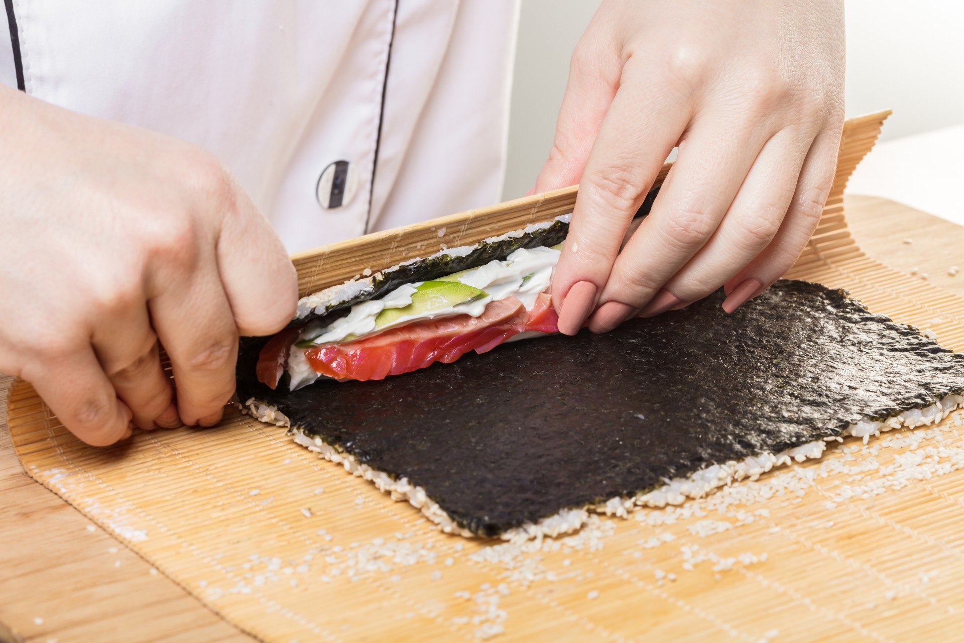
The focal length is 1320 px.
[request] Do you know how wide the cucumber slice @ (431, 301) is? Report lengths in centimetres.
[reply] 1.1
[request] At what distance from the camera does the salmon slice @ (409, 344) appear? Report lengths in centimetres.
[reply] 46.9
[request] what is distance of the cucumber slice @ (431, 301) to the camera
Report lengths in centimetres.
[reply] 47.2
